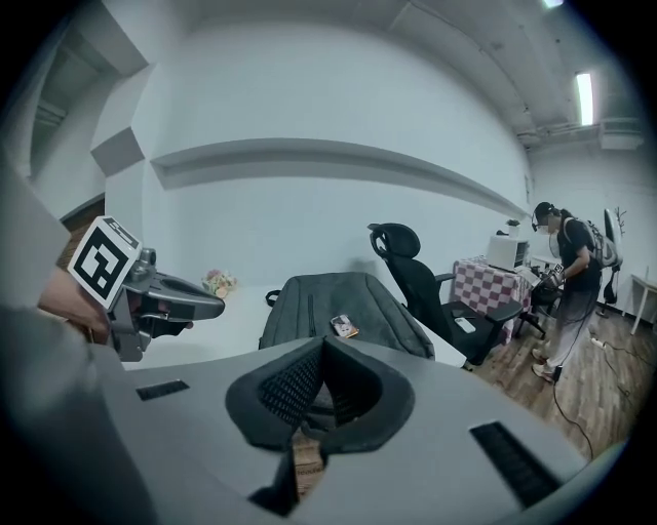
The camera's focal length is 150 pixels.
- what is distance of point (200, 351) to the camera
[centimeters] A rough figure will do.
- Along the camera's viewing axis, point (200, 351) is 27 cm out.
- what is distance of the backpack located at (330, 309) to the camera
[centimeters] A rough figure will do.
- Along the camera's viewing axis, the backpack located at (330, 309) is 40 cm out.
- what is distance of point (267, 295) to the camera
[centimeters] A rough figure will do.
- Along the camera's viewing axis, point (267, 295) is 55 cm out.
- what is distance of point (419, 341) to the camera
[centimeters] A rough figure will do.
- Along the camera's viewing axis, point (419, 341) is 25 cm out.
- what is distance of point (206, 341) to the camera
[centimeters] A rough figure will do.
- Along the camera's viewing axis, point (206, 341) is 31 cm out.
- what is distance of point (464, 221) to the camera
[centimeters] A rough figure will do.
- Along the camera's viewing axis, point (464, 221) is 122 cm out.
- Find the depth of point (460, 182). [centimeters] A rough figure will do.
- The distance between the camera and point (460, 182) comes out to 107 cm.
